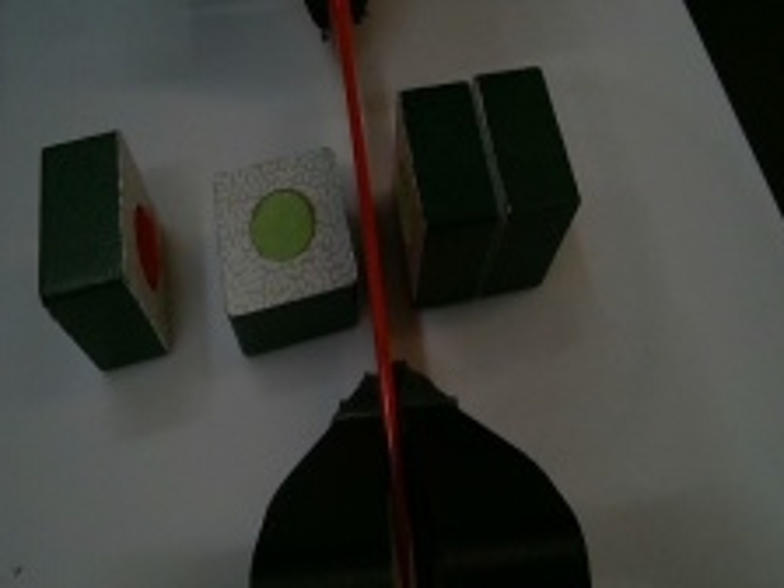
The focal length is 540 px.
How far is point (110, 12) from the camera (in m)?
0.203
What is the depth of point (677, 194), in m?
0.173
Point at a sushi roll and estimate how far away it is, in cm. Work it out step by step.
Position in the image: (281, 239)
Opposite edges: (223, 264), (346, 239)
Apparent span = √((346 − 223)² + (264 − 239)²) = 126 px
Physical span ≈ 3.2 cm
Depth = focal length × physical span ÷ apparent span = 540 × 3.2 ÷ 126 = 13.7 cm
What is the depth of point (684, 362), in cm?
15.4
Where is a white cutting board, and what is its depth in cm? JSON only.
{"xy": [645, 526], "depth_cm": 14.0}
